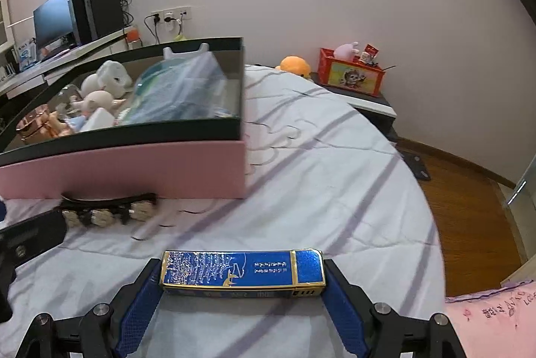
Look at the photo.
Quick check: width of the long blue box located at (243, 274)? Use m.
0.021 metres.
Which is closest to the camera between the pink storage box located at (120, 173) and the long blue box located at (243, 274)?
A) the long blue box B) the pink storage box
A)
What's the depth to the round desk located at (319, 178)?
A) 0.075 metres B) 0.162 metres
B)
